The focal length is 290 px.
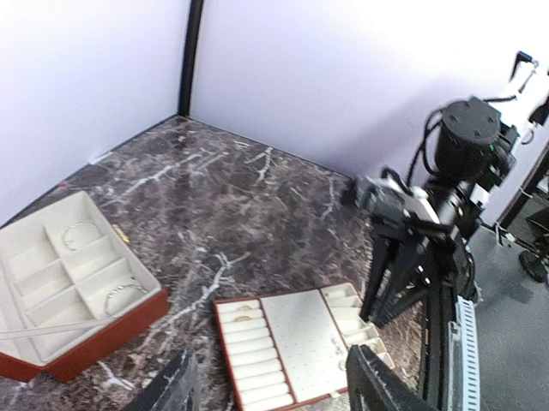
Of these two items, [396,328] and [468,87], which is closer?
[396,328]

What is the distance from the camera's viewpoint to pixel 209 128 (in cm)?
77.1

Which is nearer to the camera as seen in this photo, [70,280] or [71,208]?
[70,280]

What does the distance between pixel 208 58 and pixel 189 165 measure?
14.32 inches

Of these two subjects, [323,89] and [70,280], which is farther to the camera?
[323,89]

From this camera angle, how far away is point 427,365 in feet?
1.159

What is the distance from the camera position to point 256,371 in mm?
300

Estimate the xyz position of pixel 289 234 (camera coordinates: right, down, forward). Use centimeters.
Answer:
(3.9, 4.8, 51.8)

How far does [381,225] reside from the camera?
0.267 meters

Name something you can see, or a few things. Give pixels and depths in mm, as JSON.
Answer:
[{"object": "red-brown box", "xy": [104, 329], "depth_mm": 261}]

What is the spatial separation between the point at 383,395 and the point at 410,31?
2.343 ft

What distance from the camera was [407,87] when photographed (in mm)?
609

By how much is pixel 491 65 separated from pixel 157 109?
867 mm

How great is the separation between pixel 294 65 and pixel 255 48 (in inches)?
4.58

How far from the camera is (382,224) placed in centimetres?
26.6

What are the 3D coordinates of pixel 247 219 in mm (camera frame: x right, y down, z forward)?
(-35, 22, 525)

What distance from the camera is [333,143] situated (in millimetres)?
763

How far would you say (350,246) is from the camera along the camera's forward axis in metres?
0.524
